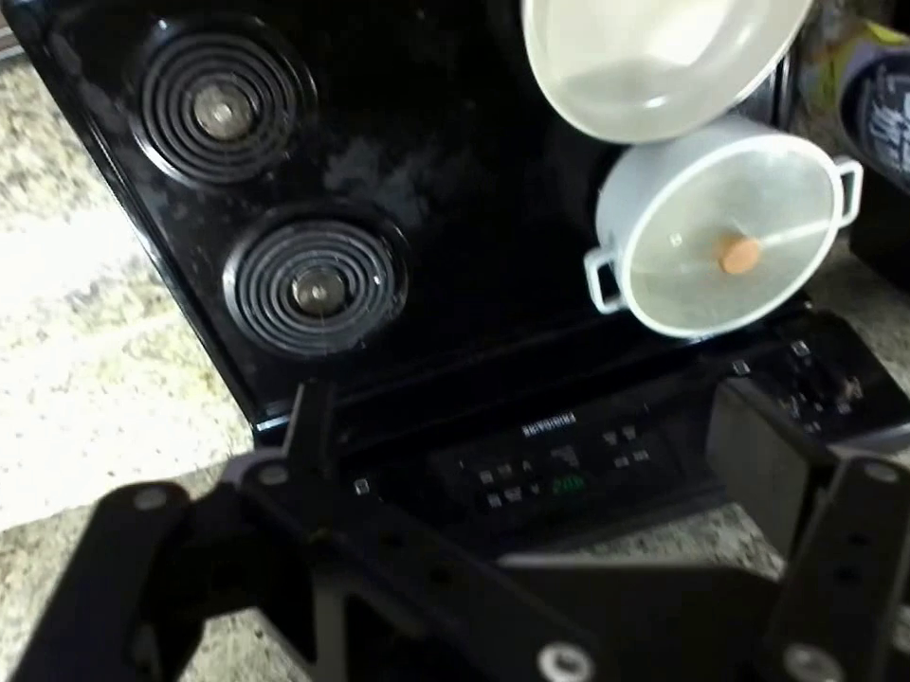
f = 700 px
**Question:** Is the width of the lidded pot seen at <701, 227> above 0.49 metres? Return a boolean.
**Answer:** false

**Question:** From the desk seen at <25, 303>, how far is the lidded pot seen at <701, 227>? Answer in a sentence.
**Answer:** The desk seen at <25, 303> and the lidded pot seen at <701, 227> are 79.1 centimetres apart.

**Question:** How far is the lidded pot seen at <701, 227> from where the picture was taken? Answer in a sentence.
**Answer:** In camera coordinates, the lidded pot seen at <701, 227> has a depth of 74.8 centimetres.

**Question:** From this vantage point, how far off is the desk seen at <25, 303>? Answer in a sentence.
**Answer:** The desk seen at <25, 303> lies at roughly 84.8 centimetres from the camera.

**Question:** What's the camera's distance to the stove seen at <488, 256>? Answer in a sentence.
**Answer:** The range from the camera to the stove seen at <488, 256> is 84.8 centimetres.

